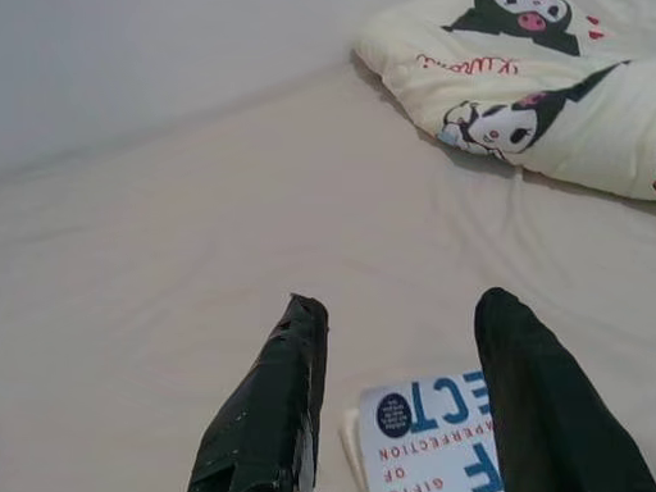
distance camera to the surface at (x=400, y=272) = 58 centimeters.
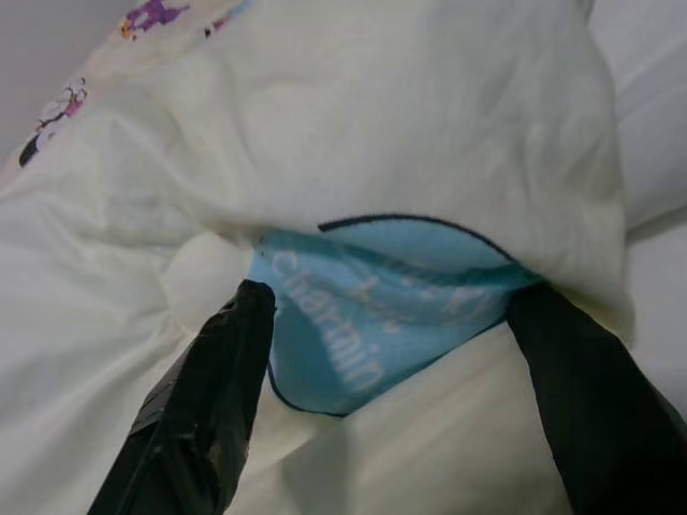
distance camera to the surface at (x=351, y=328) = 11 centimeters.
